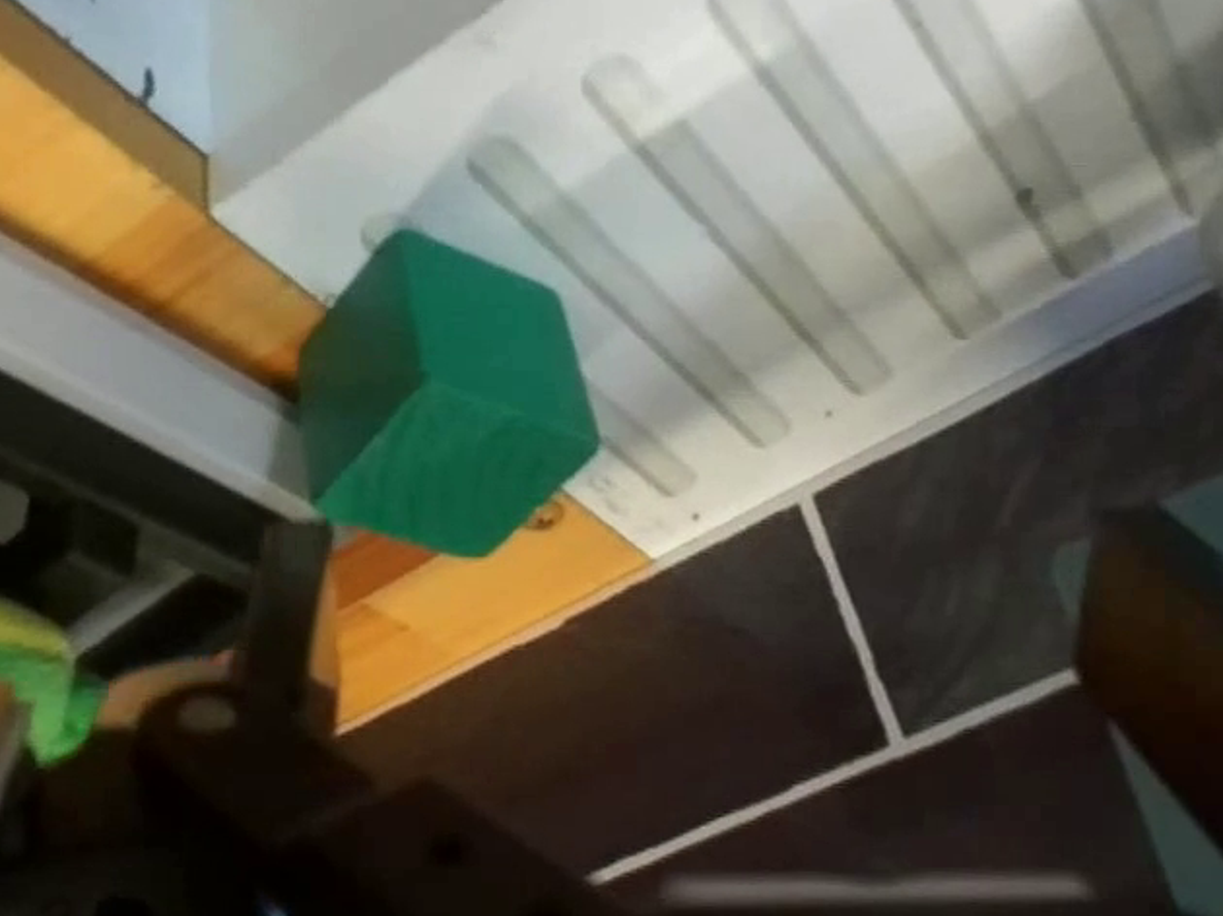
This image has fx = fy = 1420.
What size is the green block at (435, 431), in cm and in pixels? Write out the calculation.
Real size: about 4.0 cm
Edge pixels: (390, 537), (506, 268)
Apparent size = sqrt((506 - 390)^2 + (537 - 268)^2) = 293 px
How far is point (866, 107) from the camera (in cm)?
18.3
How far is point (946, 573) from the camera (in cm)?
22.2
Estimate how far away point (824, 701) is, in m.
0.226
